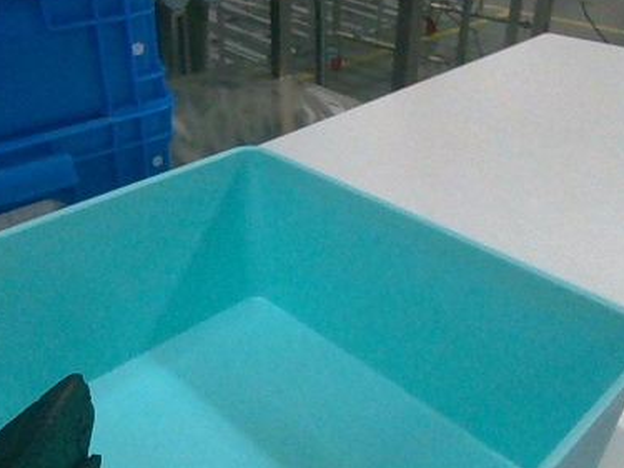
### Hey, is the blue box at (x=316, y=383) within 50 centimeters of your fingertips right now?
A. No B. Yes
B.

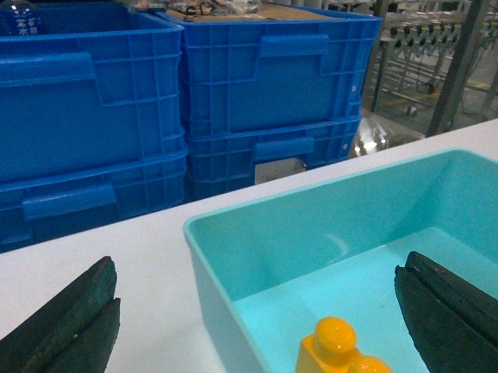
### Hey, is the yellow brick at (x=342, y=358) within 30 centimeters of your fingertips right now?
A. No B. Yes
B.

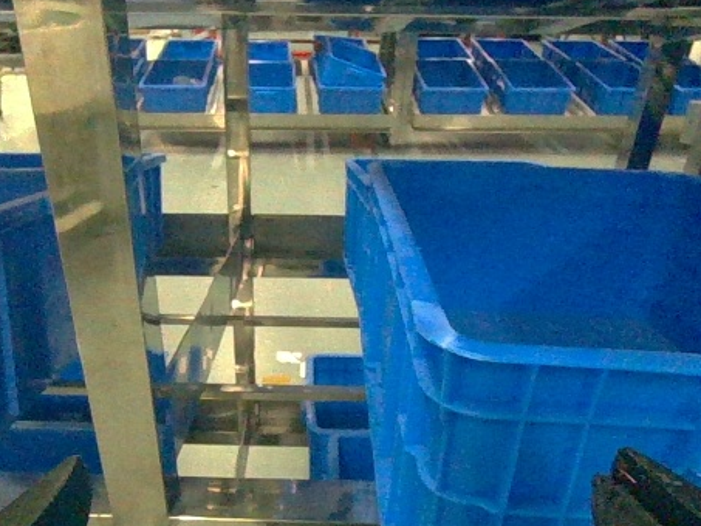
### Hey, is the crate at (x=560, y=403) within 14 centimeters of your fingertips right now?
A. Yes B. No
B.

